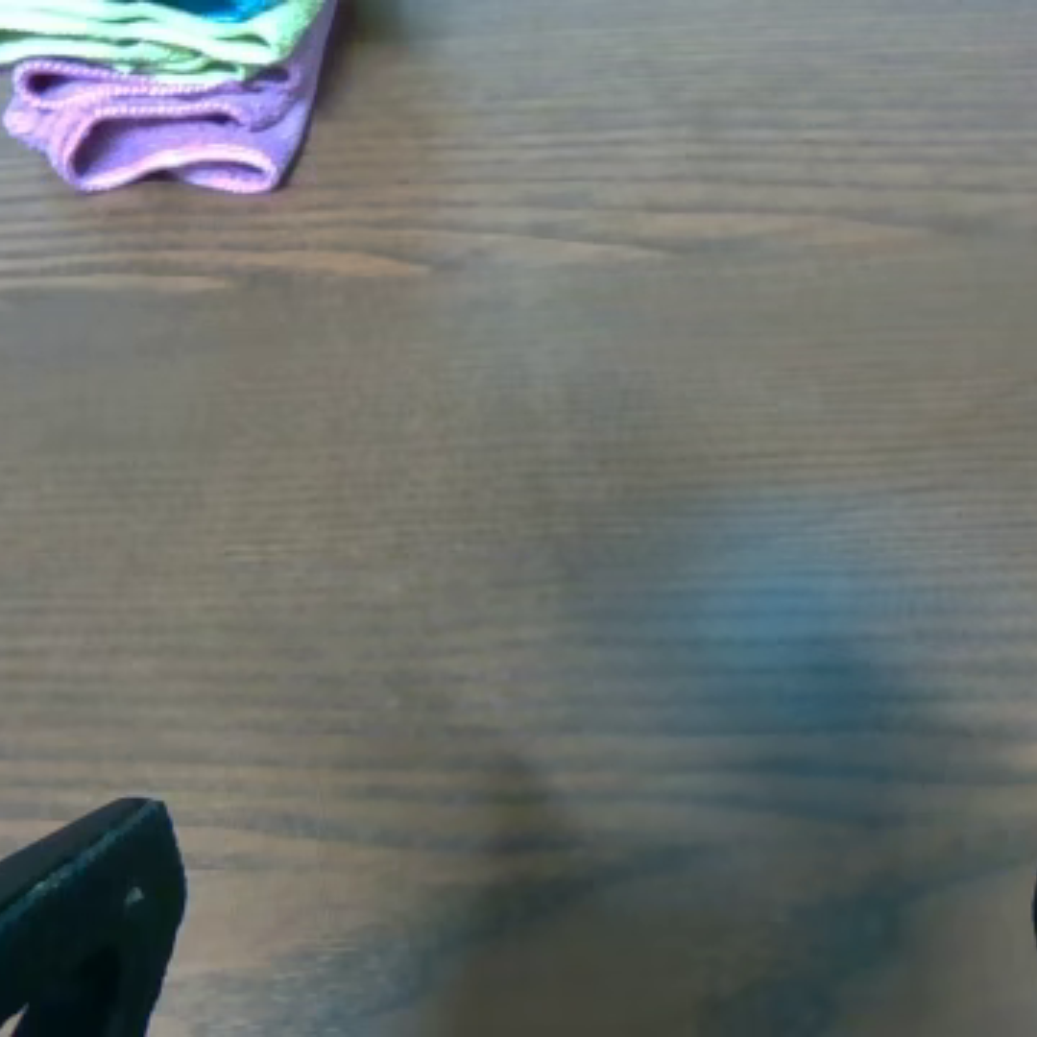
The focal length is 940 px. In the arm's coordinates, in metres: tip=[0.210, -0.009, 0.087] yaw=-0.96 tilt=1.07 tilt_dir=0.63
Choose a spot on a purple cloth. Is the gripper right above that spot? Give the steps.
Purple cloth: at (122, 128)
Going straight down, the gripper lands at: (615, 1000)
Error right in the image ≈ -0.167 m
Error up in the image ≈ 0.261 m
Image right, in the arm's axes = (cos(yaw), sin(yaw)) = (cos(-0.96), sin(-0.96)) = (0.574, -0.819)
Image up, in the arm's axes = (-sin(yaw), cos(yaw)) = (0.819, 0.574)
Move = error right · image right + error up · image up = -0.167 · (0.574, -0.819) + 0.261 · (0.819, 0.574) = (0.118, 0.287) m
Target = tip + move = (0.210, -0.009) + (0.118, 0.287) = (0.328, 0.278) m
Distance to move = √(0.118² + 0.287²) = 0.310 m
Lined up (within 0.02 m)? 0.310 ≥ 0.02, so no
